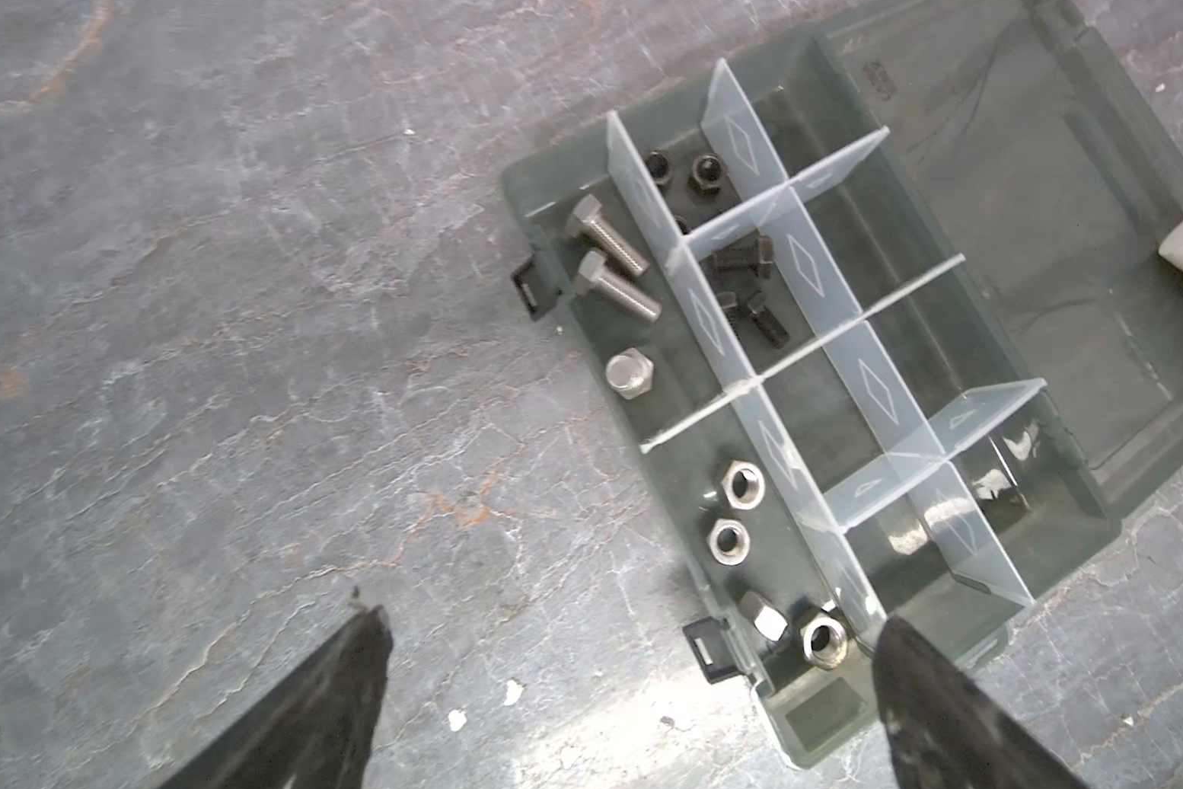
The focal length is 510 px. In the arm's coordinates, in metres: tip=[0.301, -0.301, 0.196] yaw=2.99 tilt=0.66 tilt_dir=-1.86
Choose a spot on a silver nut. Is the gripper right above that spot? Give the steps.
Silver nut: pixel (743, 482)
Going straight down, the gripper lands at: (590, 515)
Gap right in the image ≈ 0.085 m
Gap up in the image ≈ 0.016 m
Image right, in the arm's axes = (cos(yaw), sin(yaw)) = (cos(2.99), sin(2.99)) = (-0.989, 0.151)
Image up, in the arm's axes = (-sin(yaw), cos(yaw)) = (-0.151, -0.989)
Move = gap right × image right + gap up × image up = 0.085 × (-0.989, 0.151) + 0.016 × (-0.151, -0.989) = (-0.086, -0.003) m
Target = tip + move = (0.301, -0.301) + (-0.086, -0.003) = (0.215, -0.304) m
Distance to move = √((-0.086)² + (-0.003)²) = 0.086 m
Lined up (within 0.02 m)? 0.086 ≥ 0.02, so no
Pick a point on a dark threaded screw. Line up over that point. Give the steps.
Dark threaded screw: pixel (753, 308)
Going straight down, the gripper lands at: (590, 515)
Gap right in the image ≈ 0.090 m
Gap up in the image ≈ 0.106 m
Image right, in the arm's axes = (cos(yaw), sin(yaw)) = (cos(2.99), sin(2.99)) = (-0.989, 0.151)
Image up, in the arm's axes = (-sin(yaw), cos(yaw)) = (-0.151, -0.989)
Move = gap right × image right + gap up × image up = 0.090 × (-0.989, 0.151) + 0.106 × (-0.151, -0.989) = (-0.105, -0.091) m
Target = tip + move = (0.301, -0.301) + (-0.105, -0.091) = (0.196, -0.392) m
Distance to move = √((-0.105)² + (-0.091)²) = 0.139 m
Lined up already (within 0.02 m)? 0.139 ≥ 0.02, so no
